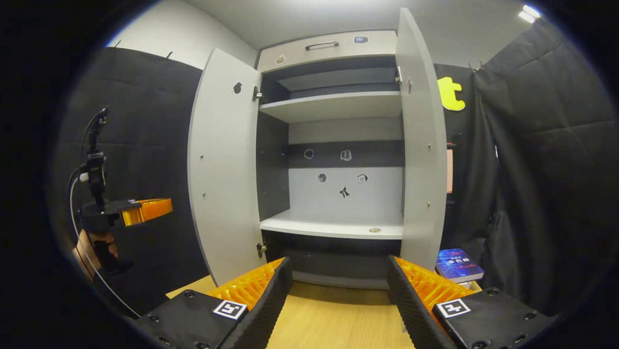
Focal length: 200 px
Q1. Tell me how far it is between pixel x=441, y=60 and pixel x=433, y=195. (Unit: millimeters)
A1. About 1388 millimeters

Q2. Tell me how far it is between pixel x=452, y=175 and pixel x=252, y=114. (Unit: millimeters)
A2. About 1120 millimeters

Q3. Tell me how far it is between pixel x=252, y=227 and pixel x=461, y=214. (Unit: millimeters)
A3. About 1135 millimeters

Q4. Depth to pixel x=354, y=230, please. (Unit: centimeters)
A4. About 59.3 centimeters

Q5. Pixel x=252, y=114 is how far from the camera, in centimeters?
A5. About 64.2 centimeters

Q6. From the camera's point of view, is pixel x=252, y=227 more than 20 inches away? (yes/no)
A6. Yes

